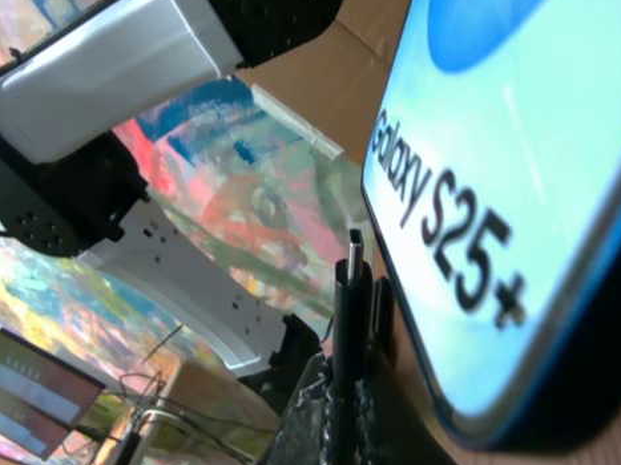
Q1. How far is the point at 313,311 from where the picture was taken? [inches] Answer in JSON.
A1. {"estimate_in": 49.5}

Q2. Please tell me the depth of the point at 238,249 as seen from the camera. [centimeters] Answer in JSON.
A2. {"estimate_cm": 115.3}

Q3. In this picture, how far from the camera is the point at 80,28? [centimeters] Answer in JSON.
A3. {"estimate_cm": 22.9}

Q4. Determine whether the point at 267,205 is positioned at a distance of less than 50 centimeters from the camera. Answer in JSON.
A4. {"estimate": false}

